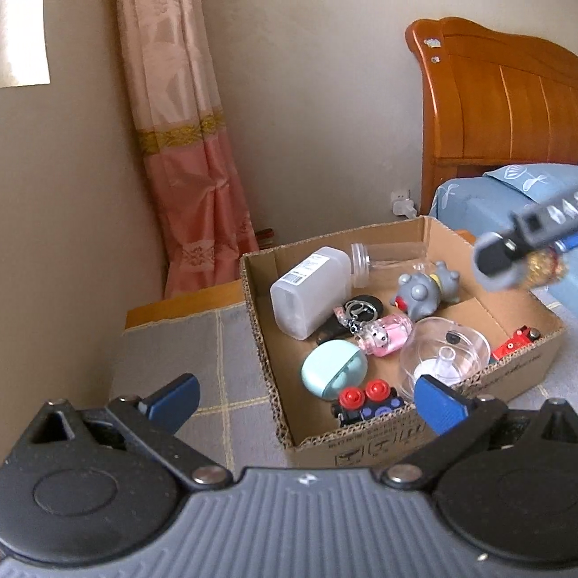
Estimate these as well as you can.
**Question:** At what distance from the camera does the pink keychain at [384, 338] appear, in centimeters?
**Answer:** Somewhere near 29.1 cm.

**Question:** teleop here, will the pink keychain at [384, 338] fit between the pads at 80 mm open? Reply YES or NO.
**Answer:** YES

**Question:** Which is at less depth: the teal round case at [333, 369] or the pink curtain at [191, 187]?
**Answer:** The teal round case, by the look of it.

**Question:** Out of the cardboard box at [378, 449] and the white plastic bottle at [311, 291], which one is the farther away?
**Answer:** Probably the white plastic bottle.

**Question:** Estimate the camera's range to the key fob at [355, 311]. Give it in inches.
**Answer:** It's roughly 13.2 in from the lens.

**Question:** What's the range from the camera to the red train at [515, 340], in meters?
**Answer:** I'd estimate 0.240 m.

